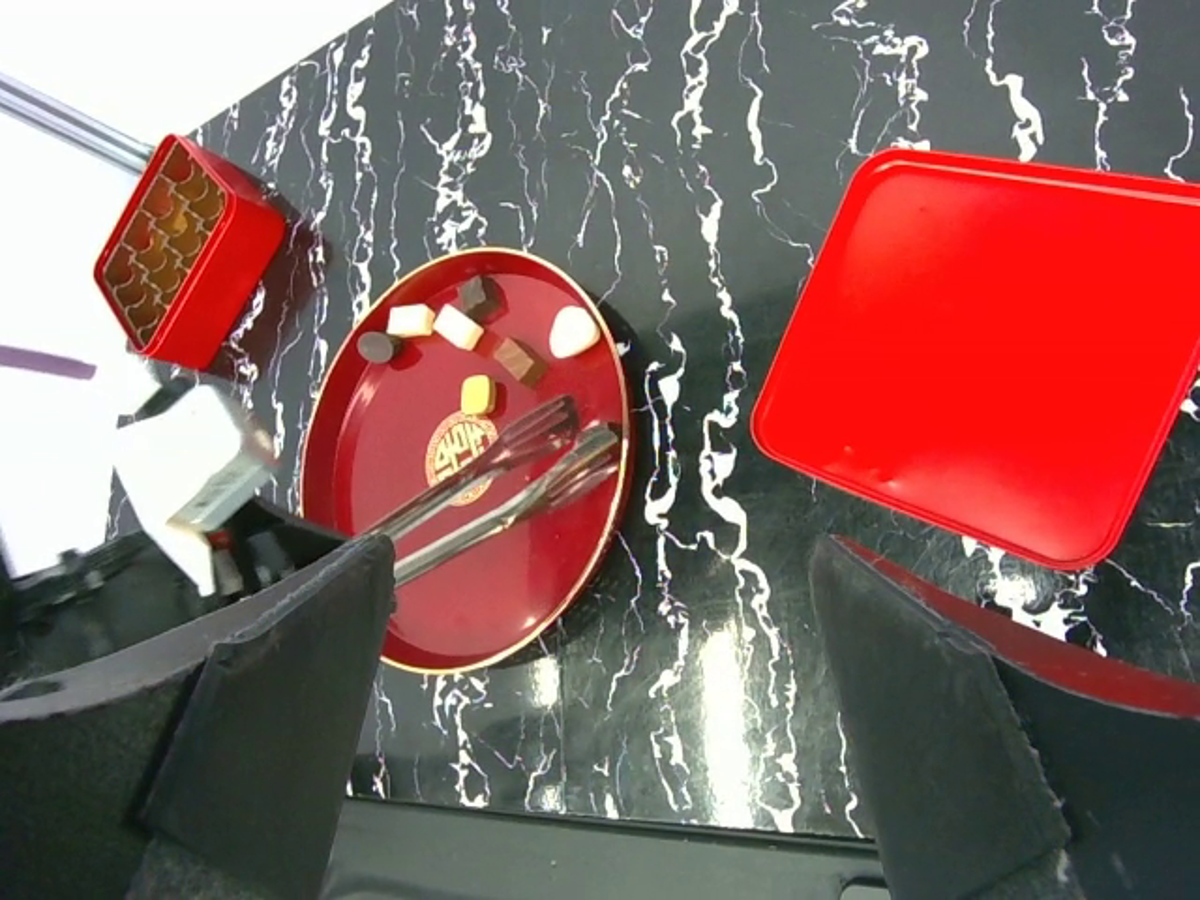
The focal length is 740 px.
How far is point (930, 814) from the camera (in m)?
0.096
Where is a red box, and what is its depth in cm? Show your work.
Location: (194, 242)
Endpoints: (134, 347), (234, 167)
Span in the image = √((234 - 134)² + (347 - 167)²) = 206 px
Real span ≈ 20.3 cm
Depth = focal length · real span / span in the image = 740 · 20.3 / 206 = 72.9 cm
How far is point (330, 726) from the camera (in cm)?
11.6
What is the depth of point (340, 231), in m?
0.667
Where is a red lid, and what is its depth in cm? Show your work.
Location: (985, 366)
Endpoints: (928, 519), (1059, 169)
Span in the image = √((1059 - 928)² + (519 - 169)²) = 374 px
Real span ≈ 18.7 cm
Depth = focal length · real span / span in the image = 740 · 18.7 / 374 = 37.0 cm
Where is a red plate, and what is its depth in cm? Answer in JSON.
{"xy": [389, 430], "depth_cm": 58.2}
